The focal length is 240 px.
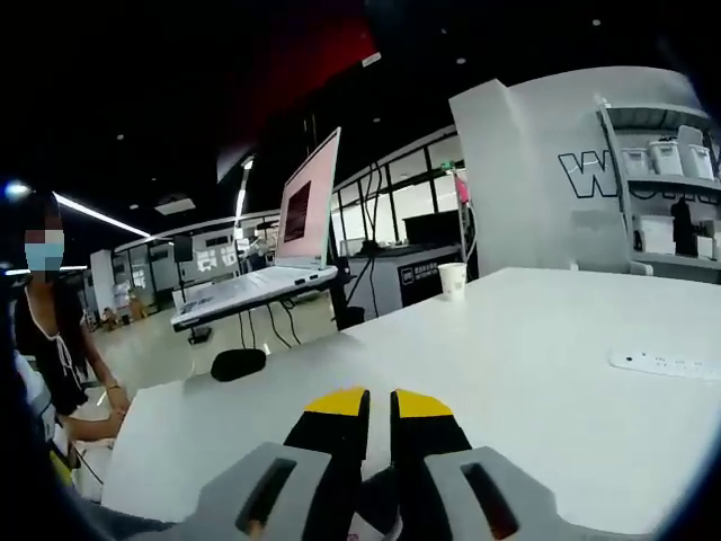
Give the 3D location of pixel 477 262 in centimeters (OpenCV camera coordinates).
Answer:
(115.5, -22.8, 250.1)

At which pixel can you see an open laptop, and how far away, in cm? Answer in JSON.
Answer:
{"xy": [282, 254], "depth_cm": 55.7}

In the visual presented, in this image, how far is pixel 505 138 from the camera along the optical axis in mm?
1844

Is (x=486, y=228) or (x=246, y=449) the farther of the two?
(x=486, y=228)

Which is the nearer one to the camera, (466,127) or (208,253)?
(466,127)

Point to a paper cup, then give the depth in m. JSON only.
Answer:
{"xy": [453, 280], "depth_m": 0.547}

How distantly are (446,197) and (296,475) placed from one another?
3.818 metres

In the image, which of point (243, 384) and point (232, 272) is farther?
point (232, 272)

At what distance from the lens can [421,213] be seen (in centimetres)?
392.3

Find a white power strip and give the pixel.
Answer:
(665, 363)

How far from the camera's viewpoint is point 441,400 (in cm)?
21.9

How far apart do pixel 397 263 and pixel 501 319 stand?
1683 millimetres

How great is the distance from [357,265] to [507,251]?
157.5 cm

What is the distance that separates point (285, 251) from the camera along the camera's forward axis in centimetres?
53.1

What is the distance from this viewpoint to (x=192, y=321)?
0.802 feet

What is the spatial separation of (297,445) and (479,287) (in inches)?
26.22

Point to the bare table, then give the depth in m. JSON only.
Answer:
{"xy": [507, 349], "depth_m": 0.287}

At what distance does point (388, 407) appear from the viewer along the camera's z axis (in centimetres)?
22.3

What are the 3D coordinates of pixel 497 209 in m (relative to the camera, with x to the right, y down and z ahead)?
(1.276, -0.761, 2.154)

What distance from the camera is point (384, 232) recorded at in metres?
4.778

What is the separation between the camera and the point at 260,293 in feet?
1.009

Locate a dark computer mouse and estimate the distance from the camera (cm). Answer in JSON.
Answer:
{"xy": [238, 363], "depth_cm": 31.9}
